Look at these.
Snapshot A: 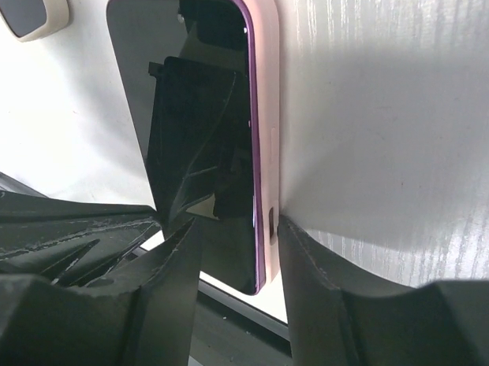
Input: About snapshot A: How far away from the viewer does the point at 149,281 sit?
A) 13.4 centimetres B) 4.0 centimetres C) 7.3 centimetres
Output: C
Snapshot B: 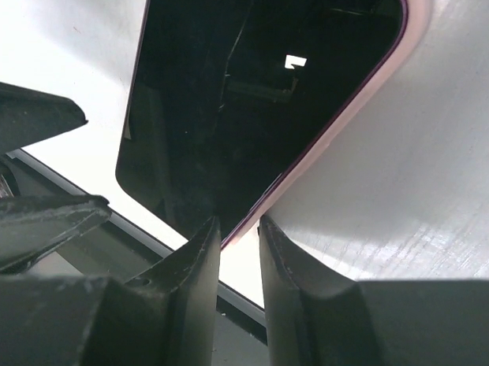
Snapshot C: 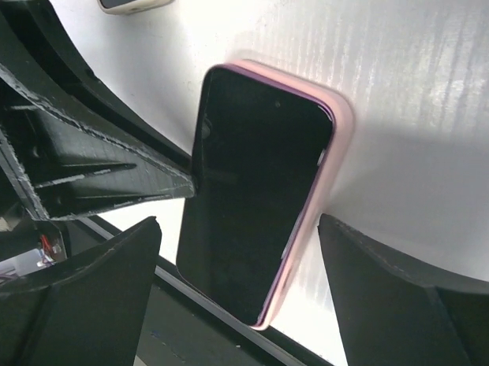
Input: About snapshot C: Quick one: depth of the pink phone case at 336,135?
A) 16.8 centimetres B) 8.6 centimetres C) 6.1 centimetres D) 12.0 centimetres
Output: D
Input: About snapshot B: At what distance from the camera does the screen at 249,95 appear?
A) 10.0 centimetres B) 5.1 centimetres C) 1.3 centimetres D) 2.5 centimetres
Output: A
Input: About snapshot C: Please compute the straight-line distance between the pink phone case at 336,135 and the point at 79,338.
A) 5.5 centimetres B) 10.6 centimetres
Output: B
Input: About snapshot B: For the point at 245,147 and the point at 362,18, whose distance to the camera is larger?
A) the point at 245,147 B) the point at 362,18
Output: A
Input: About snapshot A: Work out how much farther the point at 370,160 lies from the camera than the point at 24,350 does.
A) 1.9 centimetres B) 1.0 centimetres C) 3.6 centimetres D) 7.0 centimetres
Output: D
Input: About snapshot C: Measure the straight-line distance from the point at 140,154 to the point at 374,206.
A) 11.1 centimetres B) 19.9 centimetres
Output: A
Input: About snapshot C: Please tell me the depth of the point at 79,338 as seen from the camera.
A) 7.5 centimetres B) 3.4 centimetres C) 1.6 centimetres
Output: A
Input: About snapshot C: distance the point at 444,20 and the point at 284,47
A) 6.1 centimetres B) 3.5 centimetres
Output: A
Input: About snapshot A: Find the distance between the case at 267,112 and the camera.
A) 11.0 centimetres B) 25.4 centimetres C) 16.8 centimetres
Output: A
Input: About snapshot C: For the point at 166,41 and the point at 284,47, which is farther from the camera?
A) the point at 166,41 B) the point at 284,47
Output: A
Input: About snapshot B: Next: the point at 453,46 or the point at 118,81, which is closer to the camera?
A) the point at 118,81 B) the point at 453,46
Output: B
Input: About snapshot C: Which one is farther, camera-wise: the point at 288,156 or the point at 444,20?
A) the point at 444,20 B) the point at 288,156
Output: B
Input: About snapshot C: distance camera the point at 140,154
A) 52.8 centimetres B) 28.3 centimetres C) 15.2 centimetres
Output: C
